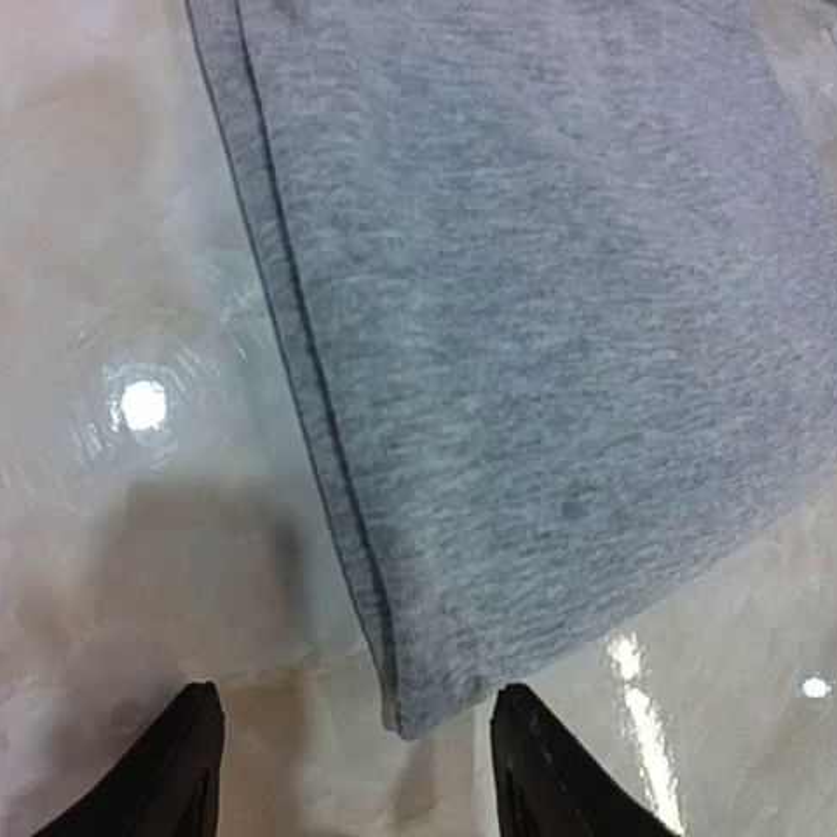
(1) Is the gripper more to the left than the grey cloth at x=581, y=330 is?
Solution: yes
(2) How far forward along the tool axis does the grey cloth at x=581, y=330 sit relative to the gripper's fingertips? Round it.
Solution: 6 centimeters
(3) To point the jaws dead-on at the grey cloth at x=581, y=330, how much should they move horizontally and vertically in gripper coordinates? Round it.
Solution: right by 5 centimeters, up by 5 centimeters
